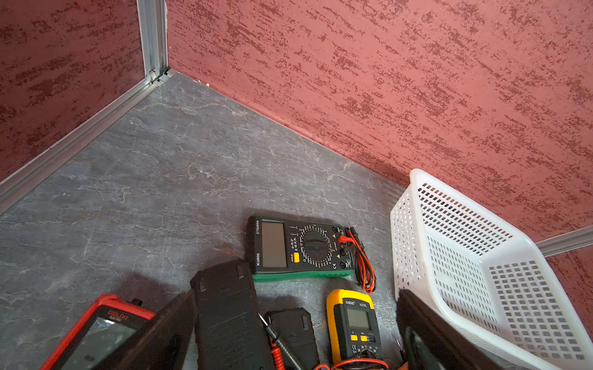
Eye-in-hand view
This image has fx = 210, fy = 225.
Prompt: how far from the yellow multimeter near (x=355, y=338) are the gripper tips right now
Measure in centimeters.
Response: 22.1 cm

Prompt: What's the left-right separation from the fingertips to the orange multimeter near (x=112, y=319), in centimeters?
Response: 15.5 cm left

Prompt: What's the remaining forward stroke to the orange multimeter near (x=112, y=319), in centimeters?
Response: 4.7 cm

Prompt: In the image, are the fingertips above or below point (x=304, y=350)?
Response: above

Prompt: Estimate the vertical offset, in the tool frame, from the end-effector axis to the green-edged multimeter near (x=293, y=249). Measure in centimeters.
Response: 12.9 cm down

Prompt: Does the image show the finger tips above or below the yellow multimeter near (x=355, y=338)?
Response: above

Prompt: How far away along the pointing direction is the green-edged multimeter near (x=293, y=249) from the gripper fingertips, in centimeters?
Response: 16.7 cm

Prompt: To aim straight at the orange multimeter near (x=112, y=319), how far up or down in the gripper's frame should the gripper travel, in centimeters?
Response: 8.8 cm down

